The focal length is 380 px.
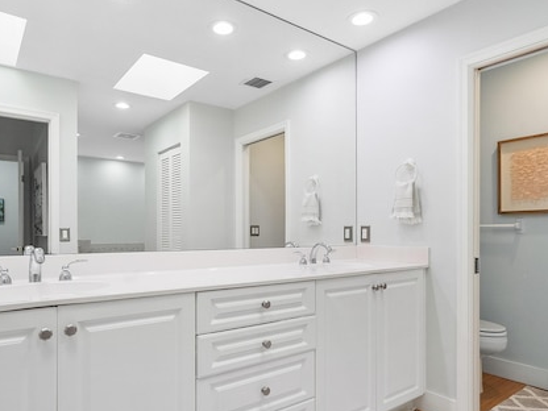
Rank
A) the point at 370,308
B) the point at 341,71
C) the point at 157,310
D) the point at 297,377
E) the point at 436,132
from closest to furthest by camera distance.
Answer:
1. the point at 157,310
2. the point at 297,377
3. the point at 370,308
4. the point at 436,132
5. the point at 341,71

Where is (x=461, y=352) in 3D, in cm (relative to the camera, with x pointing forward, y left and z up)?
(209, -104, -82)

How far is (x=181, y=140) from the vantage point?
2042 millimetres

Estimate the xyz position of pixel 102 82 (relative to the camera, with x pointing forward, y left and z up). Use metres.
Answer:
(1.79, 0.81, 0.57)

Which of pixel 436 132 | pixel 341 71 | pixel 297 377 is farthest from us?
pixel 341 71

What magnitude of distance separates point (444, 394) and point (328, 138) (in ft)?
5.70

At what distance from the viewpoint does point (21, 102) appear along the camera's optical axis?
157cm

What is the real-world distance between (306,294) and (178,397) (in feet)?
2.21

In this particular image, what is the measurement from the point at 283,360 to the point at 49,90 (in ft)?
5.02

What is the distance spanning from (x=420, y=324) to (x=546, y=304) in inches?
43.7

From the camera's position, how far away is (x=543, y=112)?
2.76 meters

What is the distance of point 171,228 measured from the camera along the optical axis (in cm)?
194

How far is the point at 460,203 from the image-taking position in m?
2.15

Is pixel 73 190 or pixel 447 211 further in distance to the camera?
pixel 447 211

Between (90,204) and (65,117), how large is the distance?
1.30 ft

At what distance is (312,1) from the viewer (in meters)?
2.22

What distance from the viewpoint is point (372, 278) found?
1.94 meters

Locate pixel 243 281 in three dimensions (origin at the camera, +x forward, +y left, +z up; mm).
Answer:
(1455, 123, -298)

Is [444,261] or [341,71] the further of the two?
[341,71]

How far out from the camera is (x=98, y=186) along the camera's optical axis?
176 centimetres

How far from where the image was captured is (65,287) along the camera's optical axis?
137 cm

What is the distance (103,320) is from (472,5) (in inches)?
95.0
